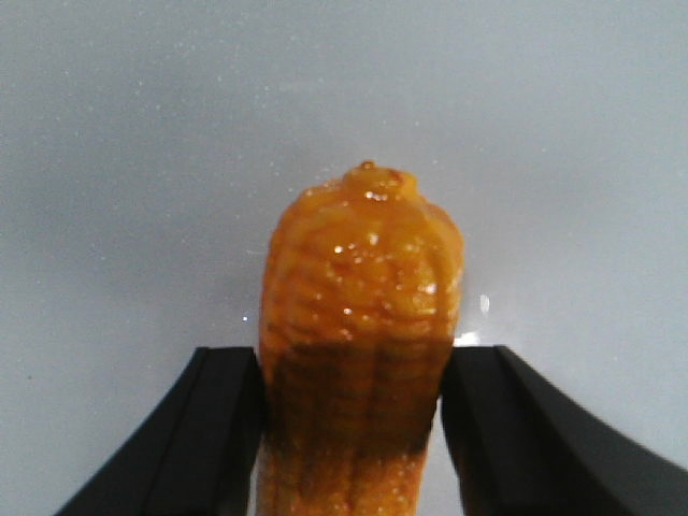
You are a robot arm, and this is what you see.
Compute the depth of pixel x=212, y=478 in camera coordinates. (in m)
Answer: 0.076
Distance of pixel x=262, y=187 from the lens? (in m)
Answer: 0.136
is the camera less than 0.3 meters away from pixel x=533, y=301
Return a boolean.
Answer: True
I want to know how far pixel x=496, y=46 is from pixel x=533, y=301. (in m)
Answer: 0.066
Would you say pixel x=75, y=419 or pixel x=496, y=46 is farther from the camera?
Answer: pixel x=75, y=419
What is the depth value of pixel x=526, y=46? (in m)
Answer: 0.128
